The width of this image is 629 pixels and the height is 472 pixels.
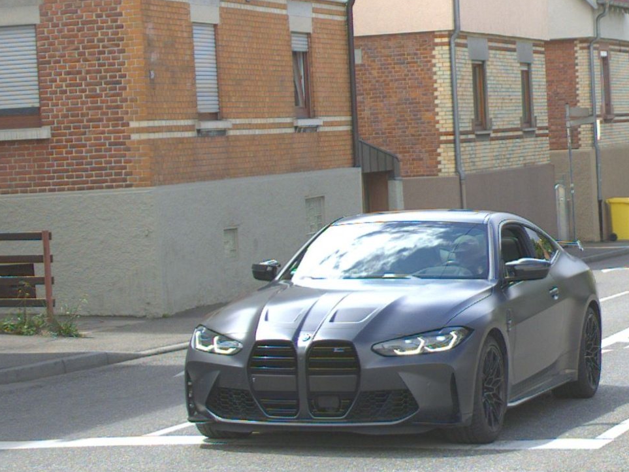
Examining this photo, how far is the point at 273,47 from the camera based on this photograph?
1273 inches

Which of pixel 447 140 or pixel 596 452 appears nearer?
pixel 596 452

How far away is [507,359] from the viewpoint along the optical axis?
13725mm

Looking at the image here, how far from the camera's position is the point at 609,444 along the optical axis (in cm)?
1347

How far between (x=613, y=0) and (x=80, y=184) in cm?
2831

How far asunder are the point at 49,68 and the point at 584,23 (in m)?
28.4

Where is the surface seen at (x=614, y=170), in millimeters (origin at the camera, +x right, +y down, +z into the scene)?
(7462, -1618, 55488)

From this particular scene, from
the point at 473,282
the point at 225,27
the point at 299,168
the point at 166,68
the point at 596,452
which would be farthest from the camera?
the point at 299,168

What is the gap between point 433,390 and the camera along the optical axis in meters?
13.1

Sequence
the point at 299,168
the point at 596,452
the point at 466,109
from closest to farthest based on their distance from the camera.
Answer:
the point at 596,452, the point at 299,168, the point at 466,109

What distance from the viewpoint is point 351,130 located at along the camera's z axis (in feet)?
117

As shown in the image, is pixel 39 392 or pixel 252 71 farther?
pixel 252 71

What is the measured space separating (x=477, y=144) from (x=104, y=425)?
27673mm

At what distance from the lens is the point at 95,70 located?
94.4ft

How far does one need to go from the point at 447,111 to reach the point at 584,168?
44.1 feet

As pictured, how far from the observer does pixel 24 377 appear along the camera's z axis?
19.9m

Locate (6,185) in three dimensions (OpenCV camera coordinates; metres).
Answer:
(-3.99, -0.66, 29.29)

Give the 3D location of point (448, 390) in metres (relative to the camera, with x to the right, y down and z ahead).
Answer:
(0.78, 0.90, 13.07)

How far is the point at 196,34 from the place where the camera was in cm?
2948

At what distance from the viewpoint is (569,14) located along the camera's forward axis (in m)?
55.4

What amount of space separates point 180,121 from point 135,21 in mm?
1407

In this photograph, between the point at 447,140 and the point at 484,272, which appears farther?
the point at 447,140

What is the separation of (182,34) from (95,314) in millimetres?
3750
